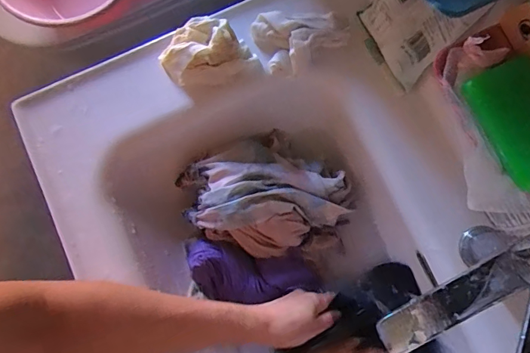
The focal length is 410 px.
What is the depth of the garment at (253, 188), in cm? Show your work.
Edges: (176, 186), (351, 186)
Real size ≈ 23.5 cm
Apparent size = 351 - 176 = 175 px
Distance from the camera = focal length × real size / apparent size = 410 × 23.5 / 175 = 55.1 cm
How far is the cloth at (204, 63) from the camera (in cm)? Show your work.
Edges: (188, 21), (239, 84)
Real size ≈ 9.8 cm
Apparent size = √((239 - 188)² + (84 - 21)²) = 81 px
Distance from the camera = focal length × real size / apparent size = 410 × 9.8 / 81 = 49.6 cm
